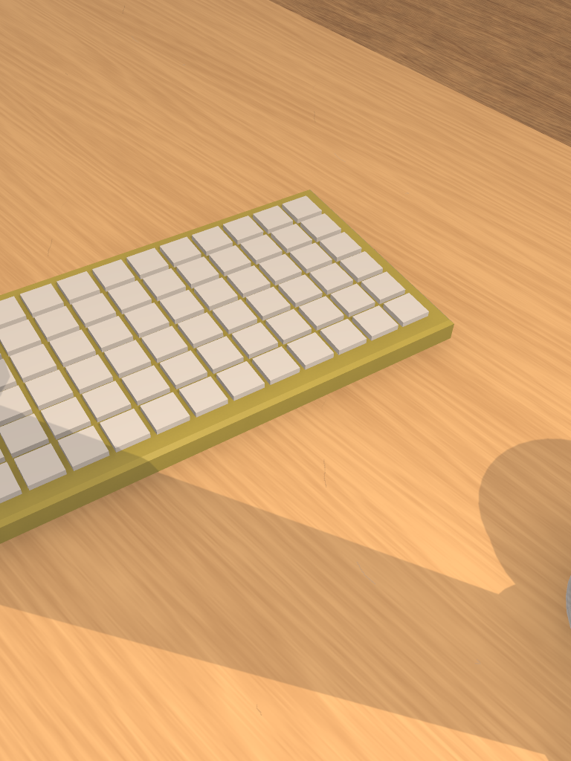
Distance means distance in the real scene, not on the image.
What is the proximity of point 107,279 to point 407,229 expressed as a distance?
0.177 meters

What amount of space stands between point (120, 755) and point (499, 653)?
0.142 m

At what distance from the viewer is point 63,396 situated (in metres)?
0.374

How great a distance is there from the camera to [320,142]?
1.808 ft

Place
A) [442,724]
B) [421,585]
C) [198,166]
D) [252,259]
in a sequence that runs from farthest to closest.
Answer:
[198,166] > [252,259] > [421,585] > [442,724]

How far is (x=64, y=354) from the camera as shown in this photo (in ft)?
1.281

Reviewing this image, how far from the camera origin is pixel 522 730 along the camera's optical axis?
0.983 feet

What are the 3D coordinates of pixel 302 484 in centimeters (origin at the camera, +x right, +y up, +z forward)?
(0.7, -4.5, 36.7)

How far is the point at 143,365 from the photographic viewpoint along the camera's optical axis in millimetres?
389

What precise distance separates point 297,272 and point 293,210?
2.07 inches

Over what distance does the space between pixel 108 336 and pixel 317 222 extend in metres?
0.137

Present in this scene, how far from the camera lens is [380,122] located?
57.0 cm

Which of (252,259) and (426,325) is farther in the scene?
(252,259)

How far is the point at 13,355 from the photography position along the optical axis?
0.389m

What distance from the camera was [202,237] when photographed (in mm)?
453

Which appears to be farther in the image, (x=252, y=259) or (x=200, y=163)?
(x=200, y=163)

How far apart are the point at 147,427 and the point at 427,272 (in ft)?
0.615

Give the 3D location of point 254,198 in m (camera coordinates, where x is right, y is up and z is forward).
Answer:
(-0.018, 0.108, 0.507)

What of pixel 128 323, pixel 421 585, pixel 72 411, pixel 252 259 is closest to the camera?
pixel 421 585

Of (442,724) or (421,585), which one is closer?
(442,724)

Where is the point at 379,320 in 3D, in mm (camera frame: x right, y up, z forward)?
(46, 29, 414)

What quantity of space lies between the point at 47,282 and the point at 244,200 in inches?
5.34

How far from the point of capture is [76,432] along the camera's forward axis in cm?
36.0
